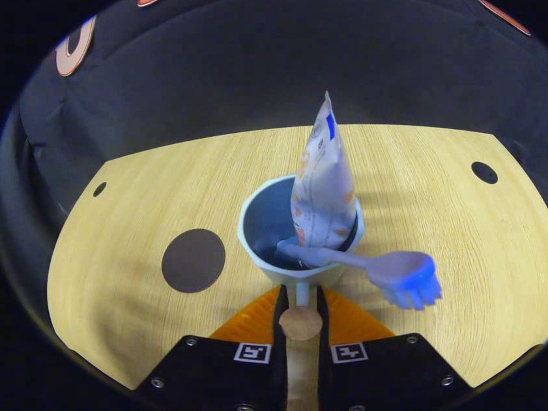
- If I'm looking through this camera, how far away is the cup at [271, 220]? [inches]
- 6.6 inches
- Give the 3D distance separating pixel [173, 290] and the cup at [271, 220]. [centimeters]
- 15.2 centimeters
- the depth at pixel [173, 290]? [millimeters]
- 199 millimeters
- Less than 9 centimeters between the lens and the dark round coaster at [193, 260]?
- no
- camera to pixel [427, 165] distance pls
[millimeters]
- 234 millimeters
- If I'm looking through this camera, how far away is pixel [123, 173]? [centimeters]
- 41.6 centimeters
